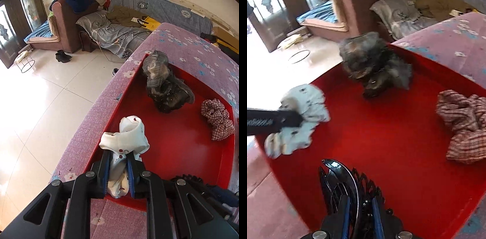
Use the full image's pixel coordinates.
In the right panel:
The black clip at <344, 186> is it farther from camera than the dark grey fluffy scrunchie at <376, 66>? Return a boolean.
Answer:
False
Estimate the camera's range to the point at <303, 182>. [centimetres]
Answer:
Somewhere near 17.6cm.
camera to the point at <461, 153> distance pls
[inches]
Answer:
It's roughly 6.0in from the lens.
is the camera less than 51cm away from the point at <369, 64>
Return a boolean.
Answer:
True
